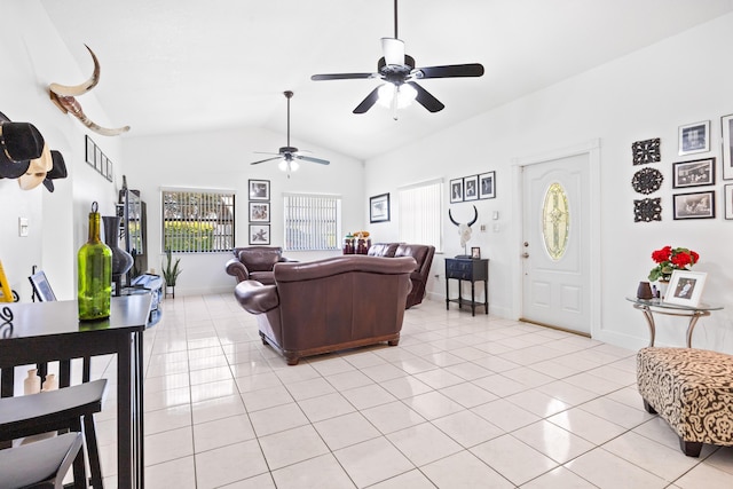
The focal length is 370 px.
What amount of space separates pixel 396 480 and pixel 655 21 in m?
4.05

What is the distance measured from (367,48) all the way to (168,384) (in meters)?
3.84

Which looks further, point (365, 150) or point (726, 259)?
point (365, 150)

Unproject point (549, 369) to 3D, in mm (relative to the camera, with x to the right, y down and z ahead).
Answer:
(1558, 1065, 3176)

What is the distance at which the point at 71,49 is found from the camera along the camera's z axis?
339 cm

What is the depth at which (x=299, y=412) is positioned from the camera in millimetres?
2436

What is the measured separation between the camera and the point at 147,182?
688 centimetres

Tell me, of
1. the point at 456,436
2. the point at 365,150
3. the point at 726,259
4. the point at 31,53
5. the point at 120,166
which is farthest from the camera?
the point at 365,150

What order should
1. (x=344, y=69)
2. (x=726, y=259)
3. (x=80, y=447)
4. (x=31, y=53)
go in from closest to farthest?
(x=80, y=447)
(x=31, y=53)
(x=726, y=259)
(x=344, y=69)

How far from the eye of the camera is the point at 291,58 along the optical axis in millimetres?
4422

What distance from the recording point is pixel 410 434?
2.15 m

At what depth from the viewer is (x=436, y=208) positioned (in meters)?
6.50

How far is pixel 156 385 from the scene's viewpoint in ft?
9.54

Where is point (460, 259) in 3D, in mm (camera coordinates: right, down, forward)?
(1378, 217, 5430)

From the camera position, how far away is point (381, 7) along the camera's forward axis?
11.3 feet

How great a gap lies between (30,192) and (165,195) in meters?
4.94

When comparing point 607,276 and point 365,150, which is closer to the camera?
point 607,276

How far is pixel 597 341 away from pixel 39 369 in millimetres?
4652

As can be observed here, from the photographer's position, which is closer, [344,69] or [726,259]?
[726,259]

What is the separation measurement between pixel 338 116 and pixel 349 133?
78cm

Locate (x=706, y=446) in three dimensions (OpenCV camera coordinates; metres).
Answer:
(1.84, 1.09, 2.02)

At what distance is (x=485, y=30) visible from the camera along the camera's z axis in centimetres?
355

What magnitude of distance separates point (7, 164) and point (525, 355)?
3.91 metres
